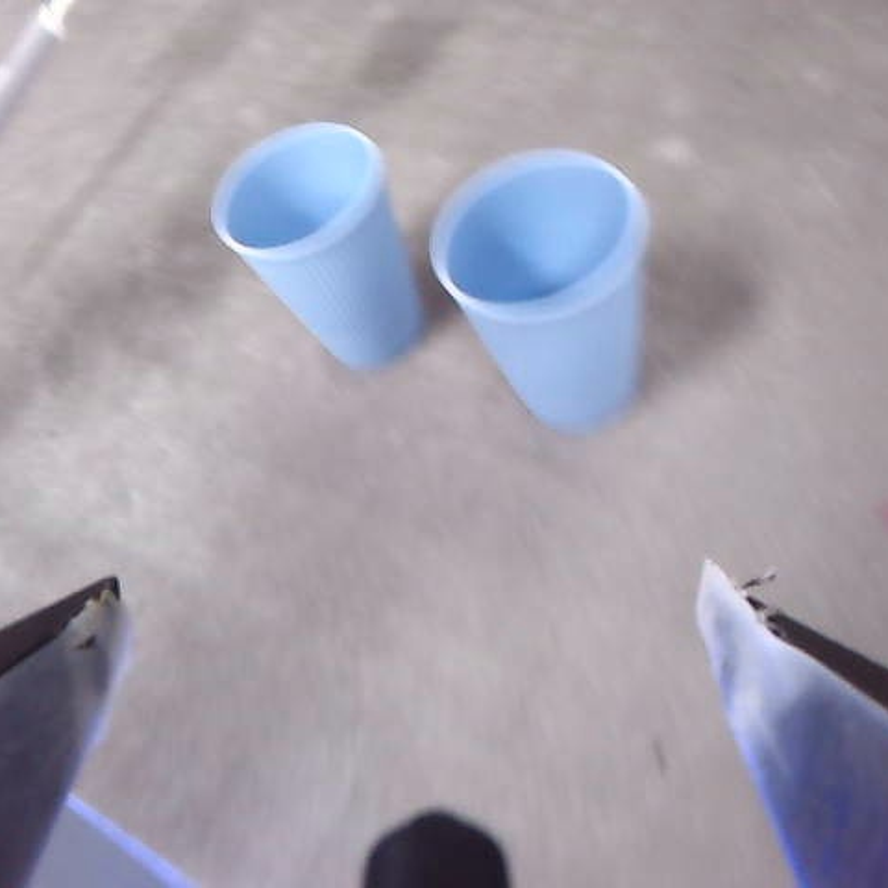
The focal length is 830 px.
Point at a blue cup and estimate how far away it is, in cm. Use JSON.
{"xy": [539, 245], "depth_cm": 37.8}
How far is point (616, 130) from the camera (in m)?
0.493
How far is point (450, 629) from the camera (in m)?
0.370
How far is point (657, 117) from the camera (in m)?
0.488
